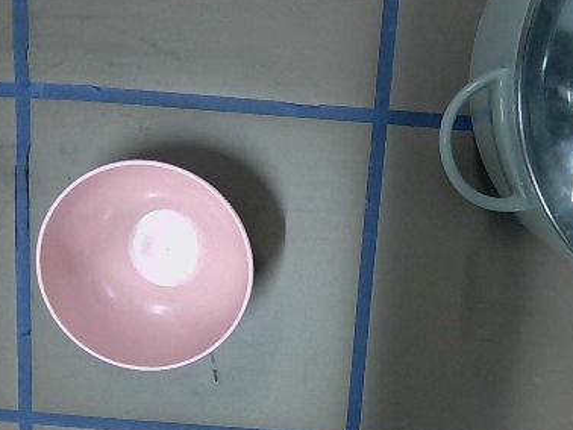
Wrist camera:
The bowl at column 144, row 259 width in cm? 13.4cm.
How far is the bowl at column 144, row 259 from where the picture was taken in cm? 48.1cm.
